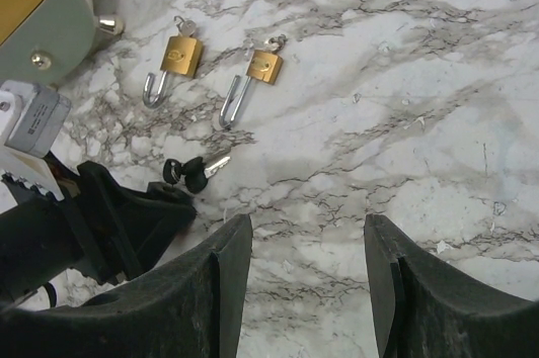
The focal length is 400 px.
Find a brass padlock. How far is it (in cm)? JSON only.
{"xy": [264, 67], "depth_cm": 35.9}
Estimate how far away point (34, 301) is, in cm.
48.3
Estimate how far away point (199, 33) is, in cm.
43.8
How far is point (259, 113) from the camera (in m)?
0.368
